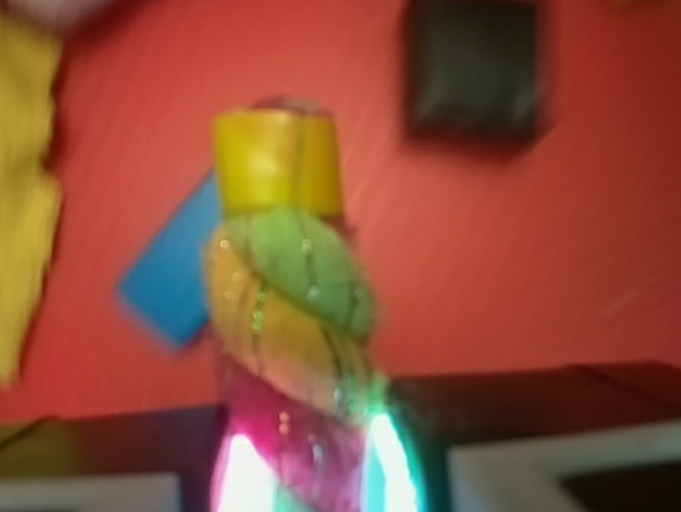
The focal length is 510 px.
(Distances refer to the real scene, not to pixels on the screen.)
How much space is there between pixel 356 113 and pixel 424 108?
26 mm

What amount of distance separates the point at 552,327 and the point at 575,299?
1.2 cm

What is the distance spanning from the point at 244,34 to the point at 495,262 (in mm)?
116

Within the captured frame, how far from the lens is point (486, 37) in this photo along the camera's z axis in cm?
16.0

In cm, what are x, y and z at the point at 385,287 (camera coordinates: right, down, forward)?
(1.5, 1.1, 17.1)

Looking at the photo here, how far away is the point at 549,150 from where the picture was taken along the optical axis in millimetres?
175

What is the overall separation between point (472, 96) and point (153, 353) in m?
0.134

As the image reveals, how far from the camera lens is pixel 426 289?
171 mm

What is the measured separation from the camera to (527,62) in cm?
16.1

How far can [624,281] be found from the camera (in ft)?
0.568

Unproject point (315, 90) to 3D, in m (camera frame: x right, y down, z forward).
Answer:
(-0.009, -0.057, 0.174)

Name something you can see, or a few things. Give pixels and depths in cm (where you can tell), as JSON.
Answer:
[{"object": "blue block", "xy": [171, 281], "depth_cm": 16.0}, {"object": "rope", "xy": [295, 353]}]

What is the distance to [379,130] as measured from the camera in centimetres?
17.4

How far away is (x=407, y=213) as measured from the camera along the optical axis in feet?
0.564

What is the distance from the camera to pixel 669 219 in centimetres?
17.4
